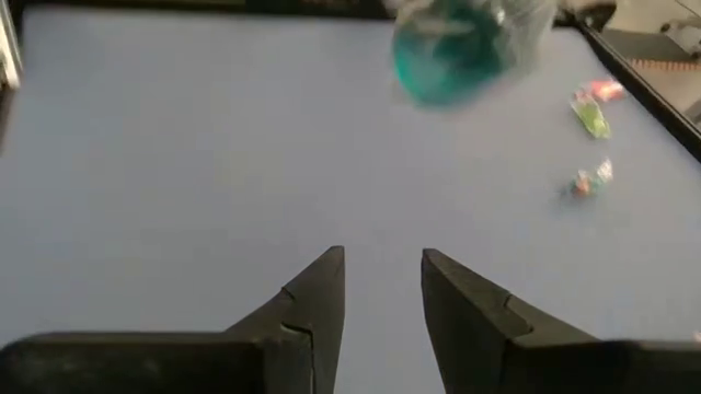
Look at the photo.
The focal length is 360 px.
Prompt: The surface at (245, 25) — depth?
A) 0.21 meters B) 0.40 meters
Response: B) 0.40 meters

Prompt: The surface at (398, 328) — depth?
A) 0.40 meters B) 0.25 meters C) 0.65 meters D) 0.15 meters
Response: B) 0.25 meters

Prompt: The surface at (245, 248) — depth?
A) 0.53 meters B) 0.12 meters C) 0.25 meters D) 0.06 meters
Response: C) 0.25 meters

